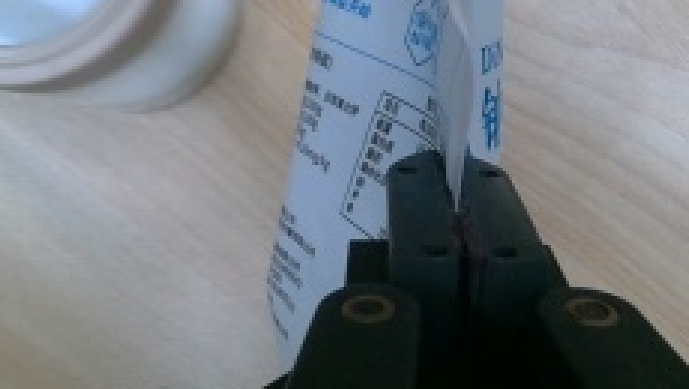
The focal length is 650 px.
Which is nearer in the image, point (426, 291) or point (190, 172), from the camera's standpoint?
point (426, 291)

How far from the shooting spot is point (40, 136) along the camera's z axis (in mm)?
247

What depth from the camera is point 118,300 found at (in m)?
0.251

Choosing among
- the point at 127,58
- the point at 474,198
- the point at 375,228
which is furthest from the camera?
the point at 127,58

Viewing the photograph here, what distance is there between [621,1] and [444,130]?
156 mm

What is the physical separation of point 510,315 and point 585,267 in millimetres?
182

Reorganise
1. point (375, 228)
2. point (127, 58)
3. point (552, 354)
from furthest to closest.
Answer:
point (127, 58)
point (375, 228)
point (552, 354)

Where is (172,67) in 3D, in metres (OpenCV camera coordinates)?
(-0.053, -0.040, 0.208)

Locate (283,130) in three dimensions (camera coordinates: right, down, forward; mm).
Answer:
(-22, -24, 245)

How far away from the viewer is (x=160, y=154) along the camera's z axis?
0.810 feet

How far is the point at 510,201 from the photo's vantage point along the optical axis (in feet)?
0.311

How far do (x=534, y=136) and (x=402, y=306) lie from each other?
18.5cm

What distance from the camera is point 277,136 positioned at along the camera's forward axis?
24.5cm

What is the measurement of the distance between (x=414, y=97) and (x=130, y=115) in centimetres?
14.7

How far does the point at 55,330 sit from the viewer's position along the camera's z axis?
0.252 m

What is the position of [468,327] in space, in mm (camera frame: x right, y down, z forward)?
(16, 17, 83)

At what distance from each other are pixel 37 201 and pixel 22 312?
0.138 ft

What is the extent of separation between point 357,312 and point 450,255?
1.4 centimetres

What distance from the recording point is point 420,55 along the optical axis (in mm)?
130

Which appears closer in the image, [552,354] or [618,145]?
[552,354]

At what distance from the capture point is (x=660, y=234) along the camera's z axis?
245mm

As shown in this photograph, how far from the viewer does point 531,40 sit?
0.241m

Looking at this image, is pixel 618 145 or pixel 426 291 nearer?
pixel 426 291
